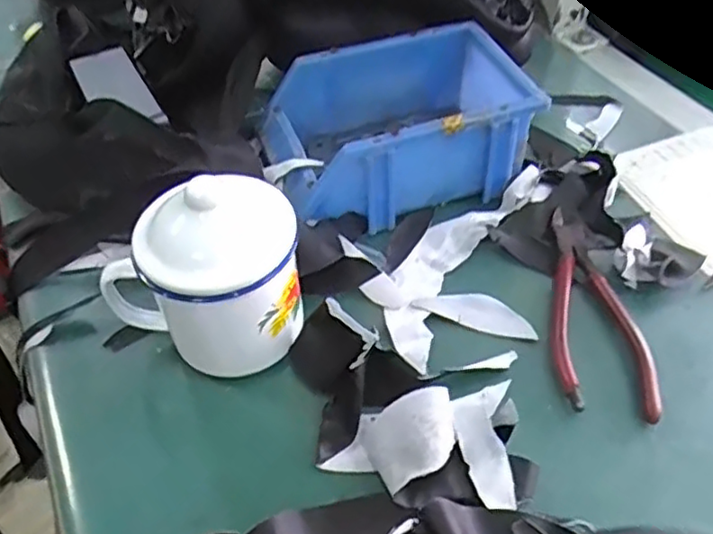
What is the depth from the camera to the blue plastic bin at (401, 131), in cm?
48.3
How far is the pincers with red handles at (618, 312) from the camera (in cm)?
40.7
